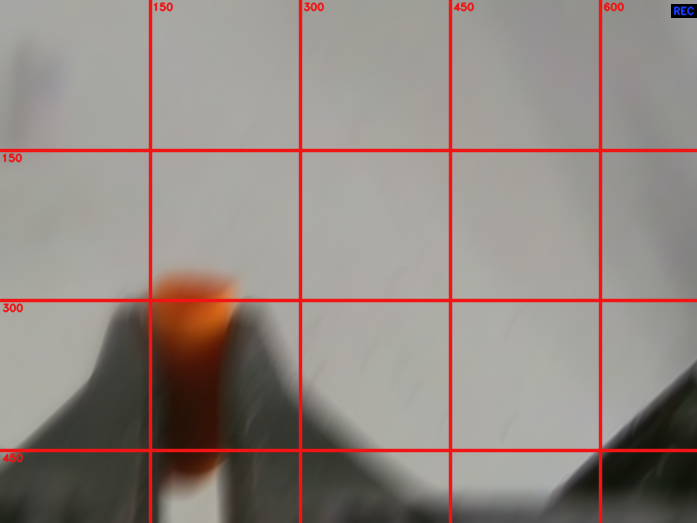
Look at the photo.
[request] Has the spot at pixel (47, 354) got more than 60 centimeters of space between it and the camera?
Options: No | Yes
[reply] No
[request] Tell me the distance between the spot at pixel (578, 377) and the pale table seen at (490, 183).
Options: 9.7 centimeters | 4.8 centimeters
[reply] 9.7 centimeters
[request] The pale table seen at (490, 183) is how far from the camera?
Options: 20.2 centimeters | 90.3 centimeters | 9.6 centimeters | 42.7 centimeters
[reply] 42.7 centimeters
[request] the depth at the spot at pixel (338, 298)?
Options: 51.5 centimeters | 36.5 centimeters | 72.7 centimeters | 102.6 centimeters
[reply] 36.5 centimeters
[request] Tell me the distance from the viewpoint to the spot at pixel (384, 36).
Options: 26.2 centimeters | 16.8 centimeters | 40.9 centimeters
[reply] 40.9 centimeters
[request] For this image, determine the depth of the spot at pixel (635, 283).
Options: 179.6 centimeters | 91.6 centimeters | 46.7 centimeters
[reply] 46.7 centimeters
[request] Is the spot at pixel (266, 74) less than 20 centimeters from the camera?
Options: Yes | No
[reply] No
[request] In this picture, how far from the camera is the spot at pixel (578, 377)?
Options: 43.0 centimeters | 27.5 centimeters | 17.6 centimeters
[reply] 43.0 centimeters
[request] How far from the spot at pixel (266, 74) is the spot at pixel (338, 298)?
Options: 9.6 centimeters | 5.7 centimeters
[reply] 9.6 centimeters
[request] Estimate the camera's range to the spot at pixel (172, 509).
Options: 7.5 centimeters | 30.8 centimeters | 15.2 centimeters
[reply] 30.8 centimeters
